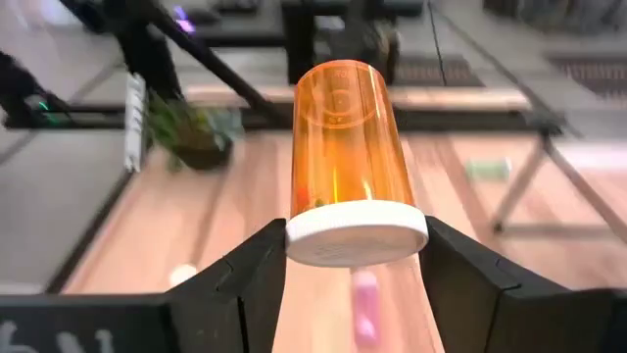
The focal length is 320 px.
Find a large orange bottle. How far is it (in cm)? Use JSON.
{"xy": [358, 224], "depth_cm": 8.2}
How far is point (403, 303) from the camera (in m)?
0.35
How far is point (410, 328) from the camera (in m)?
0.33
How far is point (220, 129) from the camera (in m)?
0.45
